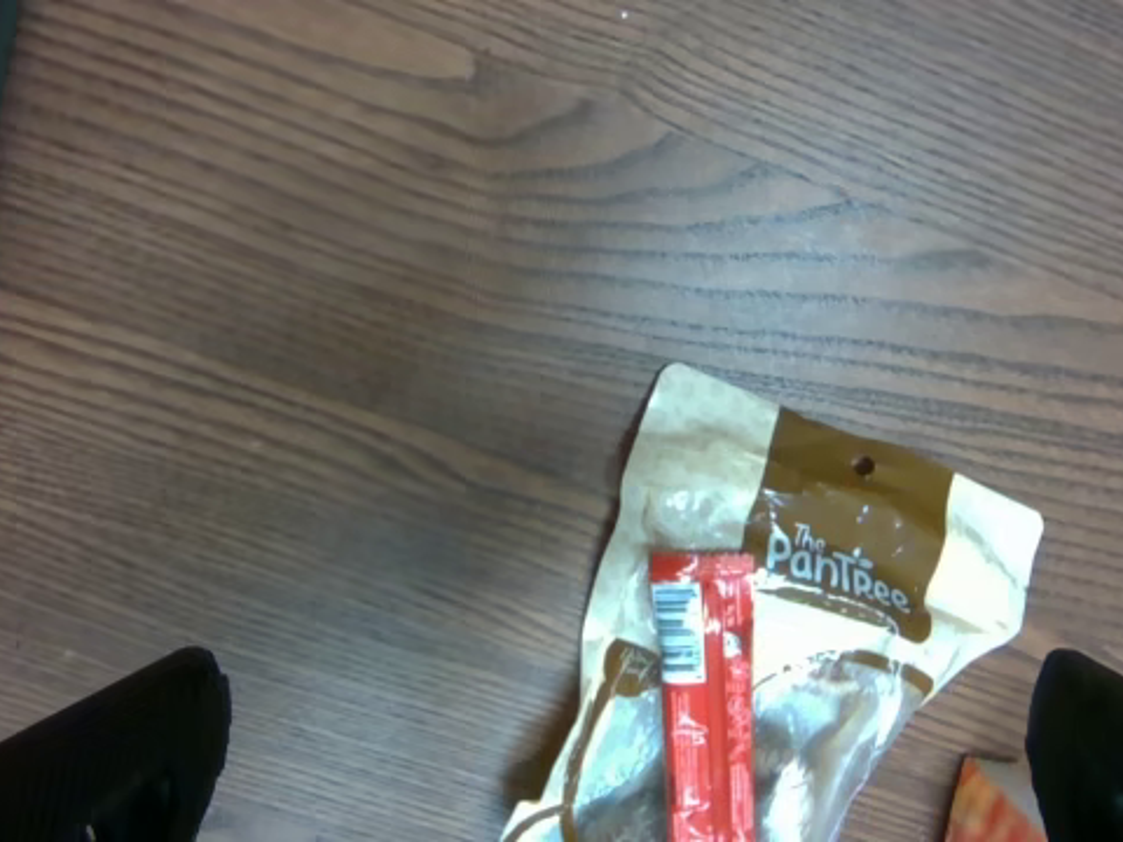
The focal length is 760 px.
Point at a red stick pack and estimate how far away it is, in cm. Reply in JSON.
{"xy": [700, 581], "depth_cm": 24.4}
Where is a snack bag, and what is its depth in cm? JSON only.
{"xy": [887, 546], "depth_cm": 25.7}
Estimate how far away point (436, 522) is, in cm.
26.7
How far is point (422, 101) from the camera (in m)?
0.24
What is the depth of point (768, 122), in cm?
25.2
